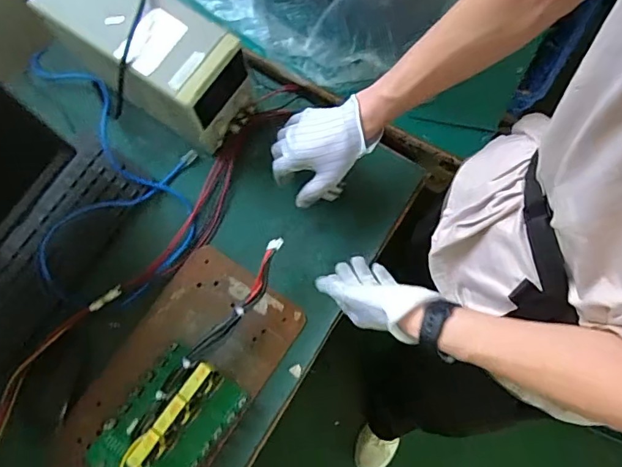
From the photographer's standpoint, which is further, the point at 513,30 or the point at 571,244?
the point at 513,30

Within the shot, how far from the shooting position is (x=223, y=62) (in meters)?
0.569

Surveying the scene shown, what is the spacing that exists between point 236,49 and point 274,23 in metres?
0.183

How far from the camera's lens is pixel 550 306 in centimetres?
43.7

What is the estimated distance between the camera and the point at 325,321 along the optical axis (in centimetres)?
66.2

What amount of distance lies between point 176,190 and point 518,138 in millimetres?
460

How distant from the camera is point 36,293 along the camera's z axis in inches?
26.19

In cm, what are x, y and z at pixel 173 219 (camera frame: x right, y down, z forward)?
(-20.3, -2.1, 71.2)

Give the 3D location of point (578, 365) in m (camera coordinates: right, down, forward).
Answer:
(0.216, 0.107, 0.383)

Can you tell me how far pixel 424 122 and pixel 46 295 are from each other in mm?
589

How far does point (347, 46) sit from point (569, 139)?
15.21 inches

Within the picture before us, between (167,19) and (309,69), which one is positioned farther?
(309,69)

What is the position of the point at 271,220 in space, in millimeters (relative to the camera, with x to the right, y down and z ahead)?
(-58, -19, 697)

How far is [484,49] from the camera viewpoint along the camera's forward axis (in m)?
0.462

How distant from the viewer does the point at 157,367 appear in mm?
627

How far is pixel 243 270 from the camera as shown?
67.6 cm

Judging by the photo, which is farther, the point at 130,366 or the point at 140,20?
the point at 130,366

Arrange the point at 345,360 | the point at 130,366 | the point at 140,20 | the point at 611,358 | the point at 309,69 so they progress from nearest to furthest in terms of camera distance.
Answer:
1. the point at 611,358
2. the point at 140,20
3. the point at 130,366
4. the point at 309,69
5. the point at 345,360

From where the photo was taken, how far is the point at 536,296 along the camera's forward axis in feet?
1.467

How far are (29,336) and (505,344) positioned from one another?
2.006ft

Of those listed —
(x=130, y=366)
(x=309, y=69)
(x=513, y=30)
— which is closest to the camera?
(x=513, y=30)

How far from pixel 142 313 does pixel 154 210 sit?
14.8cm

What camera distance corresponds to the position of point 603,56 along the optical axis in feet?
1.076
